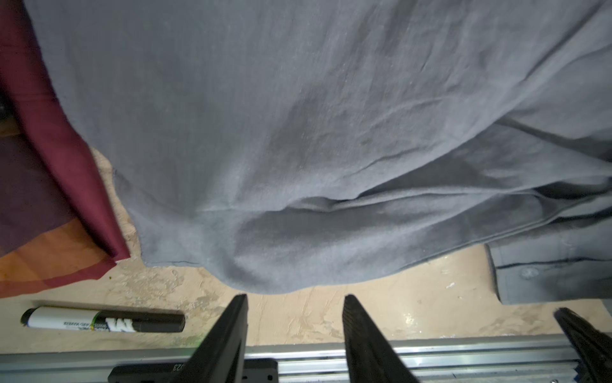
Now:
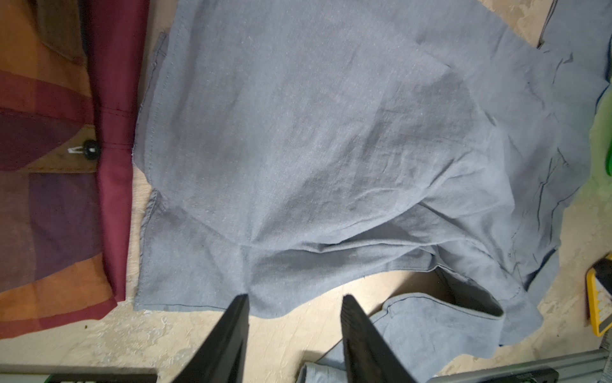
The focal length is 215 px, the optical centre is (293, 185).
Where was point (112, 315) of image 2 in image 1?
[127, 269]
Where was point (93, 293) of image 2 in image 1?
[79, 257]
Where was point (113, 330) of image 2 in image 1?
[133, 281]
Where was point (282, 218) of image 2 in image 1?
[262, 166]
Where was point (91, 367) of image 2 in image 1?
[128, 306]
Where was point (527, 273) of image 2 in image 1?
out of view
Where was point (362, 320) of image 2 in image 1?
on the gripper
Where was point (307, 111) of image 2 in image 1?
out of view
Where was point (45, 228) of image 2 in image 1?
out of view
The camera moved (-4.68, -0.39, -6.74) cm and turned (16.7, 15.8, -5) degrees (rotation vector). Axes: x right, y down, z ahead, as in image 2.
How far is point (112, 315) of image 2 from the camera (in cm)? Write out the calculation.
Match in image 1: (127, 269)
Lens distortion: small, but non-square pixels can throw off triangulation
Estimated depth ~ 18.9 cm
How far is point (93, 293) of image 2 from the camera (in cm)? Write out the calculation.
Match in image 1: (79, 257)
Lens distortion: small, but non-square pixels can throw off triangulation
Estimated depth ~ 15.5 cm
